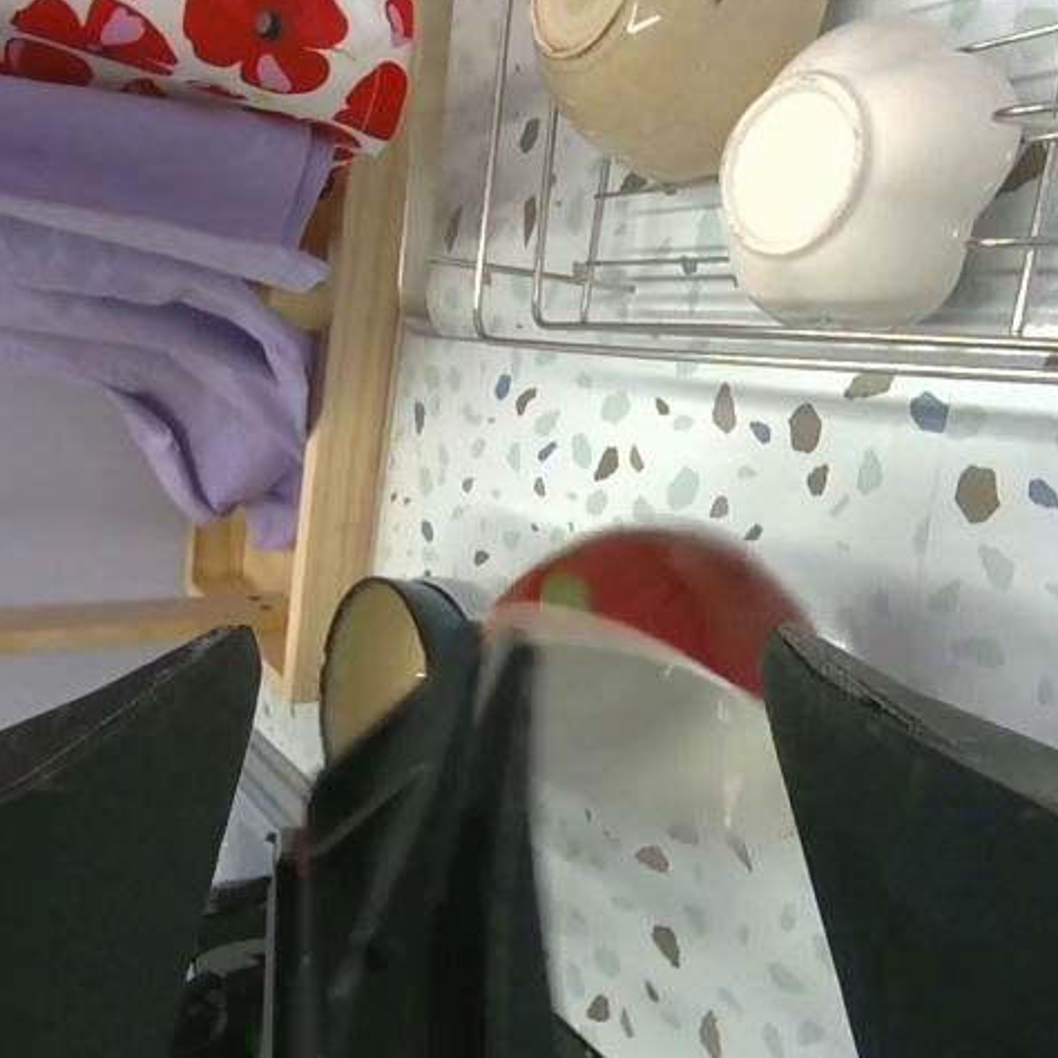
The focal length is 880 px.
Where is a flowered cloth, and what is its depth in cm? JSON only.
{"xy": [320, 54], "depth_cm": 33.9}
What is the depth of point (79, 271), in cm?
41.1
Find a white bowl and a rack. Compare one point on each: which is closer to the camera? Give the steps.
White bowl: pixel (860, 175), depth: about 24.9 cm
Rack: pixel (592, 320), depth: about 43.8 cm
Comparison: 24.9 < 43.8
Answer: white bowl
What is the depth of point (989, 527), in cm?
28.8
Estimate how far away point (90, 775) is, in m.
0.09
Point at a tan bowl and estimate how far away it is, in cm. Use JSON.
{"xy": [657, 70], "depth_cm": 30.2}
